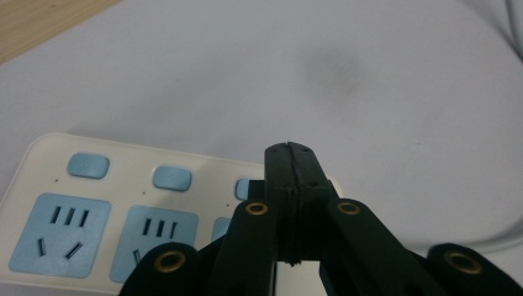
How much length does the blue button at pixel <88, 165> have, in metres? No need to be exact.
The longest visible dimension of the blue button at pixel <88, 165> is 0.02 m.
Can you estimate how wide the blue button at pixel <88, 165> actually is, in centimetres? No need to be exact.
The real width of the blue button at pixel <88, 165> is roughly 1 cm.
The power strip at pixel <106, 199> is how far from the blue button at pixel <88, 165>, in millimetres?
A straight line from the blue button at pixel <88, 165> to the power strip at pixel <106, 199> would be 20 mm long.
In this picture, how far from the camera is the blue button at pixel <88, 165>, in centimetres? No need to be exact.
Relative to the camera, the blue button at pixel <88, 165> sits at a depth of 13 cm.
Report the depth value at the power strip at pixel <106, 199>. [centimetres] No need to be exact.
The power strip at pixel <106, 199> sits 13 cm from the camera.
